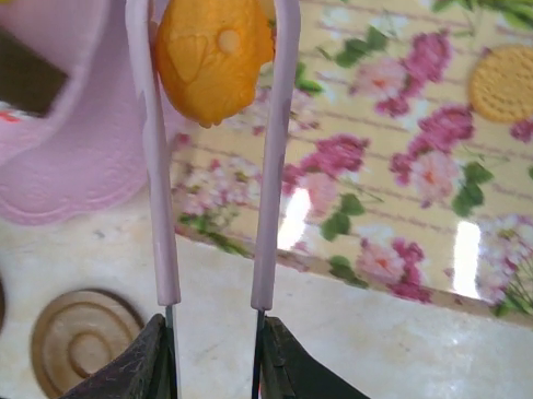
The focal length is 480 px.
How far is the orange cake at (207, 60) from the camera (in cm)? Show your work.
Physical size ≈ 3.2 cm
Edges: (155, 60), (270, 60)
Apparent size = 270 - 155 = 115 px
Depth = focal length * physical size / apparent size = 480 * 3.2 / 115 = 13.4 cm
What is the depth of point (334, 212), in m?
0.339
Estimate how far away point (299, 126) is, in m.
0.341
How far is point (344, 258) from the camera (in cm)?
34.0
